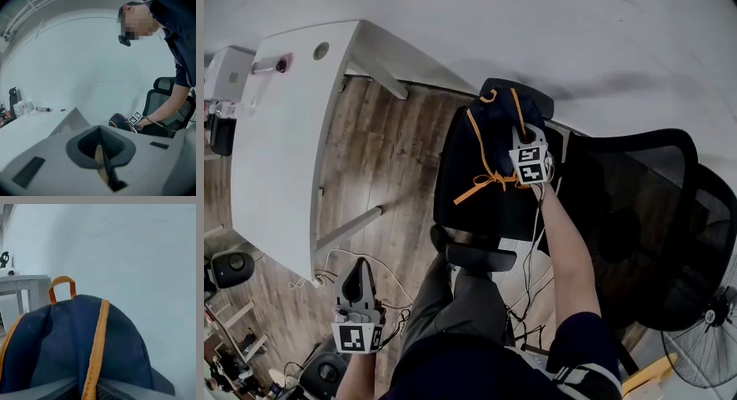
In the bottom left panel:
Q: Check which of the orange-edged strap seen at (x=89, y=386) and the point at (x=164, y=344) is farther from the camera. Reply in plain English.
A: The point at (x=164, y=344), by depth.
Q: farther from camera: the point at (x=36, y=370) or the point at (x=90, y=253)? Reply in plain English.
A: It would be the point at (x=90, y=253).
Q: Tell me the distance from the camera to the point at (x=72, y=363). Reply in plain English.
A: The point at (x=72, y=363) sits about 3.6 inches away.
Q: Let me know the depth of the point at (x=144, y=314). Reply in plain English.
A: Roughly 9.9 inches from the viewpoint.
Q: The point at (x=57, y=347) vs the point at (x=63, y=306): is the first one farther from the camera?
A: no
